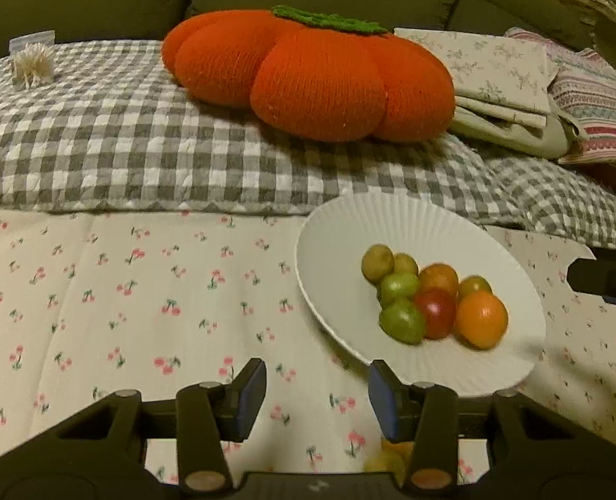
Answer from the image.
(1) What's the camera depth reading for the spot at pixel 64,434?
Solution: 66 mm
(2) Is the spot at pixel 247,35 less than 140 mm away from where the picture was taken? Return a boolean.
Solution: False
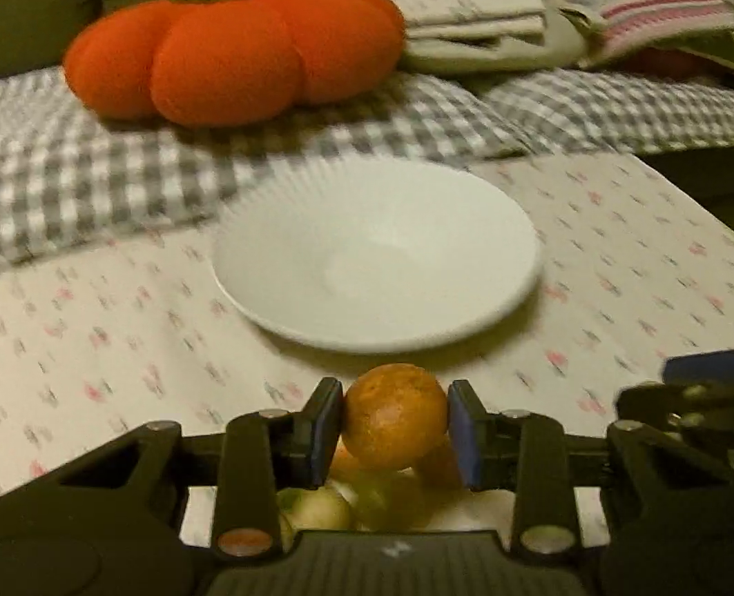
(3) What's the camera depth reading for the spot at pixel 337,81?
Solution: 426 mm
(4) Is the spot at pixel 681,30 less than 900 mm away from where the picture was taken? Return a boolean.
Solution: True
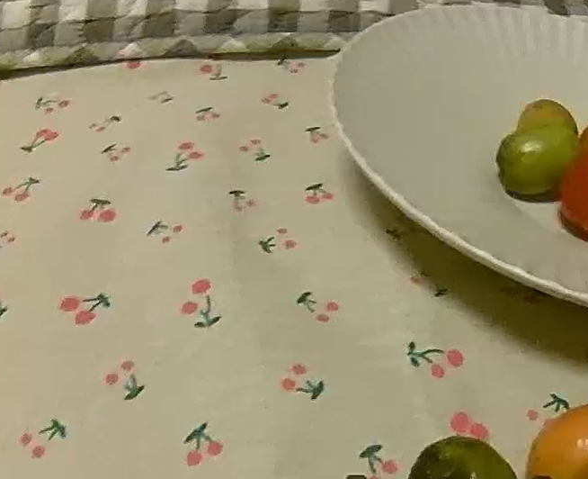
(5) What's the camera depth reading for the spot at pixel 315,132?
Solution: 295 mm
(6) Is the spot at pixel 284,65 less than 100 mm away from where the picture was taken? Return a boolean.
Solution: False
